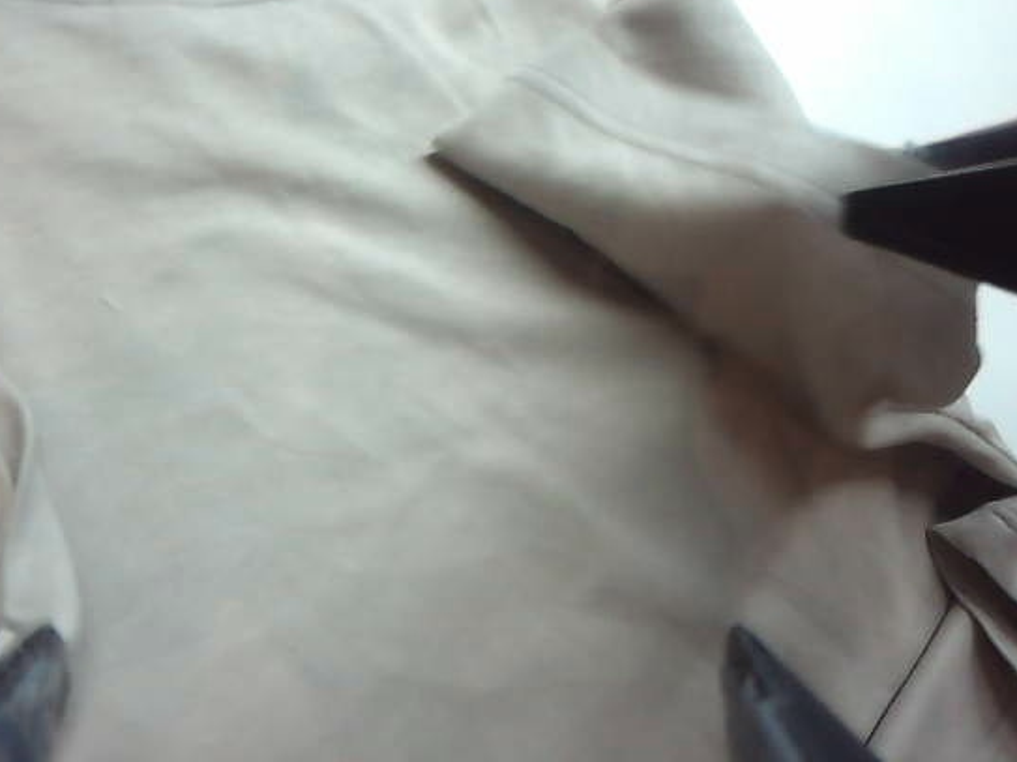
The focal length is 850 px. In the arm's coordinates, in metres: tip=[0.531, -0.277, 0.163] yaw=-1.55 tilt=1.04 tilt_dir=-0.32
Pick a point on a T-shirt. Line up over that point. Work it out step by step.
T-shirt: at (324, 390)
Spot straight below the gripper: (168, 680)
Gap right in the picture ≈ 0.026 m
Gap up in the picture ≈ 0.069 m
Picture right, in the arm's axes = (cos(yaw), sin(yaw)) = (cos(-1.55), sin(-1.55)) = (0.021, -1.000)
Picture up, in the arm's axes = (-sin(yaw), cos(yaw)) = (1.000, 0.021)
Move = gap right · picture right + gap up · picture up = 0.026 · (0.021, -1.000) + 0.069 · (1.000, 0.021) = (0.070, -0.025) m
Goal = tip + move = (0.531, -0.277) + (0.070, -0.025) = (0.601, -0.302) m
Distance to move = √(0.070² + (-0.025)²) = 0.074 m
Lined up before moving (within 0.02 m)? 0.074 ≥ 0.02, so no
